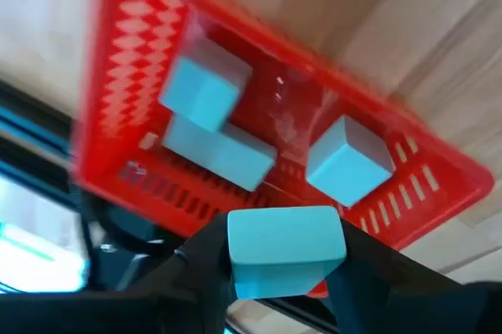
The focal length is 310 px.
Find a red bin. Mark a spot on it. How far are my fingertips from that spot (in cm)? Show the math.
Where the fingertips would meet: at (276, 229), depth ≈ 11.0 cm
Red bin: at (418, 158), depth ≈ 14.3 cm
Ahead = object depth - fingertip depth = 14.3 - 11.0 = 3.3 cm
Right of the fingertips ≈ 6.9 cm
Down from the fingertips ≈ -2.7 cm
Straight-line distance = √(ahead² + right² + down²) = √(3.3² + 6.9² + (-2.7)²) = 8.1 cm
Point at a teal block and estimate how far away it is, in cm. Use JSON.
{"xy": [284, 243], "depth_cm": 8.0}
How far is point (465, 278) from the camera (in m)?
0.227
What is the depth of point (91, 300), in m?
0.035
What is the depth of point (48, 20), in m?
0.171
